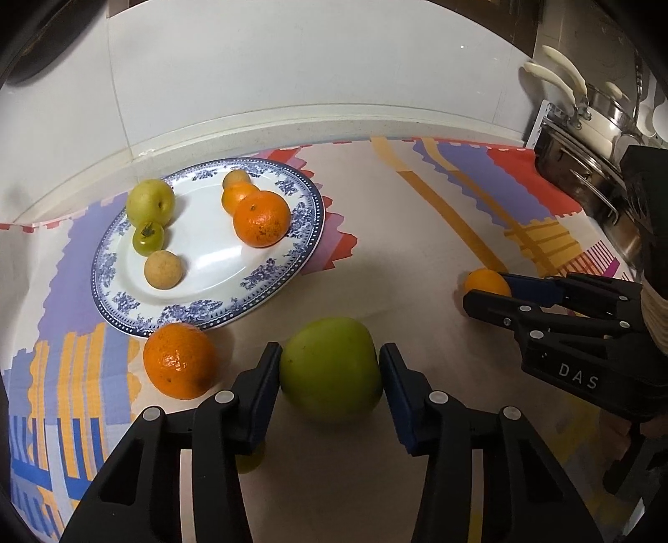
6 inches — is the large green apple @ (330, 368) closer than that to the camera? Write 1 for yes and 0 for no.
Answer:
1
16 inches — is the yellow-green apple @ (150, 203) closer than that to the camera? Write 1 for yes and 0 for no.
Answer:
1
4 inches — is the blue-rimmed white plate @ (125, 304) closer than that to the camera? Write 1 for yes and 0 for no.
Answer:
0
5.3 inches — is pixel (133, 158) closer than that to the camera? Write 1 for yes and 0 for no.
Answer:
0
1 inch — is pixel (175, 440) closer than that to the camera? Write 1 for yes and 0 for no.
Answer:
0
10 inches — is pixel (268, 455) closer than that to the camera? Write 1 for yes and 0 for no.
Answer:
1
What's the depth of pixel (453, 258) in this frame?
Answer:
7.7 inches
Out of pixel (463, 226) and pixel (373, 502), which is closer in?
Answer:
Pixel (373, 502)
